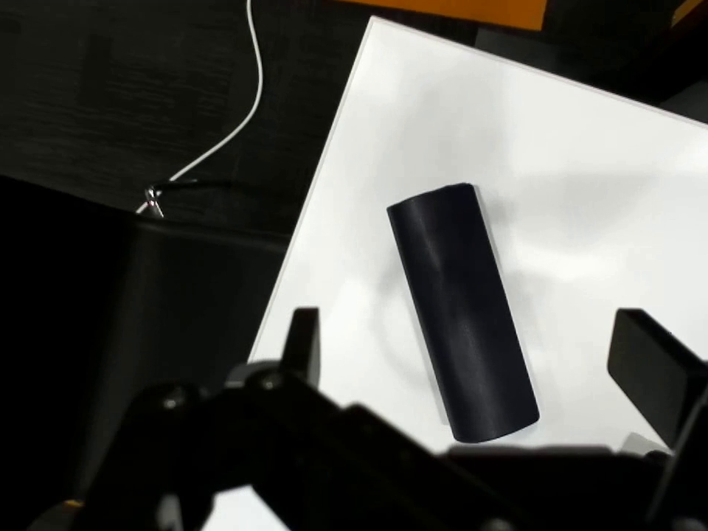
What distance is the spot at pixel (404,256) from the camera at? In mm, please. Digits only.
362

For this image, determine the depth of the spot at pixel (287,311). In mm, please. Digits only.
398

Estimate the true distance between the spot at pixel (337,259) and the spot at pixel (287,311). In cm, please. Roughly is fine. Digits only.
5

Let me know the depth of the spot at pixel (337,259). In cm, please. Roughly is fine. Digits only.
39

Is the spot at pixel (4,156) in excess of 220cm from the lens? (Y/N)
N

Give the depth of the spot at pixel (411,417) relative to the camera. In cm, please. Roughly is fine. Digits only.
39

